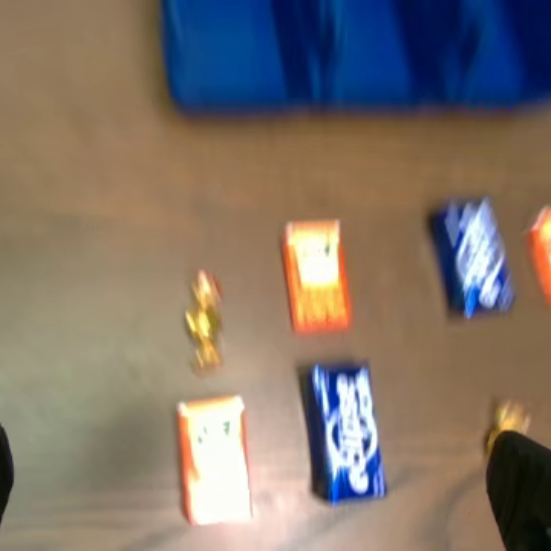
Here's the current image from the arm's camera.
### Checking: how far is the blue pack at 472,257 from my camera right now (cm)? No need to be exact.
It's about 34 cm away.

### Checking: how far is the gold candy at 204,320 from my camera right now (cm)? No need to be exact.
It's about 31 cm away.

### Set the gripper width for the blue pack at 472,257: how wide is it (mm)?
It's about 45 mm across.

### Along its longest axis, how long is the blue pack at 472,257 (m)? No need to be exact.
Probably 0.08 m.

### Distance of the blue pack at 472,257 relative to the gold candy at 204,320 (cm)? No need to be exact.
Just about 19 cm.

